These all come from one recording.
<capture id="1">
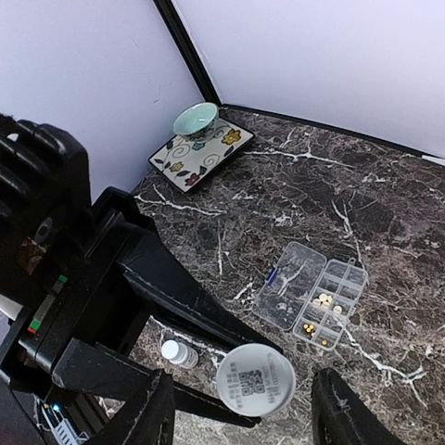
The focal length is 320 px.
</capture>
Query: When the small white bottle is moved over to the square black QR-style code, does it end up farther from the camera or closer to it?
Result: Closer
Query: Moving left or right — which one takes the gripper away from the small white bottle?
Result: Right
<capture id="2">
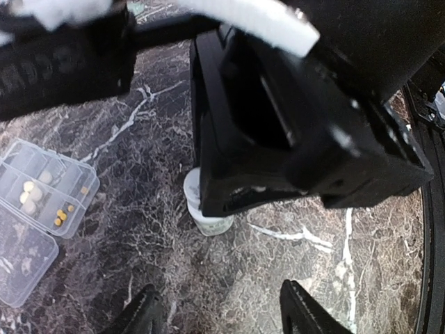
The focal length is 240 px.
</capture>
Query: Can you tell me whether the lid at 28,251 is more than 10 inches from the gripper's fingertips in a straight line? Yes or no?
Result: No
